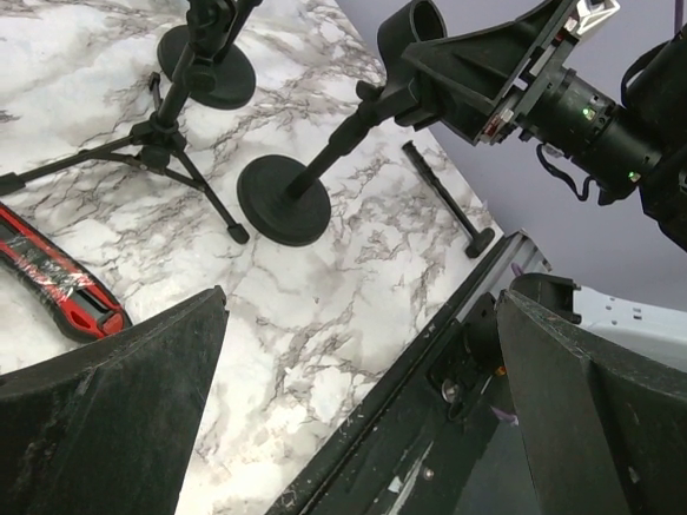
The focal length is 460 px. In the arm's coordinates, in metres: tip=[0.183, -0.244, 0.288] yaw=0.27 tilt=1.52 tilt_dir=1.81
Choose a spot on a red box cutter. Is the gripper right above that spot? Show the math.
Red box cutter: at (85, 309)
Where the gripper would land: (136, 451)
Offset right in the picture ~ -0.065 m
Offset up in the picture ~ 0.083 m
Picture right, in the arm's axes = (cos(yaw), sin(yaw)) = (cos(0.27), sin(0.27)) = (0.964, 0.267)
Picture up, in the arm's axes = (-sin(yaw), cos(yaw)) = (-0.267, 0.964)
Move = offset right * picture right + offset up * picture up = -0.065 * (0.964, 0.267) + 0.083 * (-0.267, 0.964) = (-0.085, 0.063) m
Target = tip + move = (0.183, -0.244) + (-0.085, 0.063) = (0.098, -0.181) m
Distance to move = sqrt((-0.085)**2 + 0.063**2) = 0.106 m
Lined up (within 0.02 m)? 0.106 >= 0.02, so no
